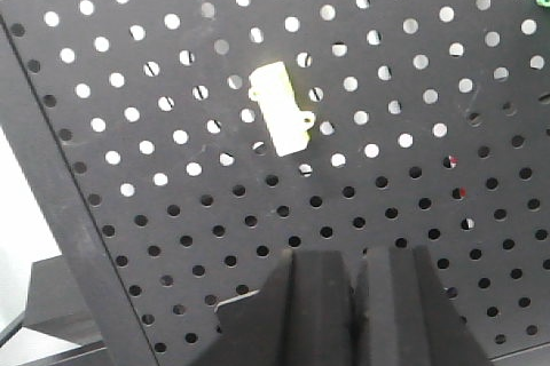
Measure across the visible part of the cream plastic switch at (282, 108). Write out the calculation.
True size ≈ 3.8 cm
Endpoints: (263, 66), (302, 149)
Size in the image = √((302 - 263)² + (149 - 66)²) = 92 px
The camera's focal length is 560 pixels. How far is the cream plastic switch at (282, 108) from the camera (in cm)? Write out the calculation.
Distance = focal length · true size / size in the image = 560 · 3.8 / 92 = 23.1 cm
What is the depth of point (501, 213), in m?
0.266
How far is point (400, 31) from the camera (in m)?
0.238
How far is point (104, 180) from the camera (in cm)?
25.3
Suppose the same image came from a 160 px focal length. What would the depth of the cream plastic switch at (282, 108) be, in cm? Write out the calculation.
Distance = focal length · true size / size in the image = 160 · 3.8 / 92 = 6.6 cm
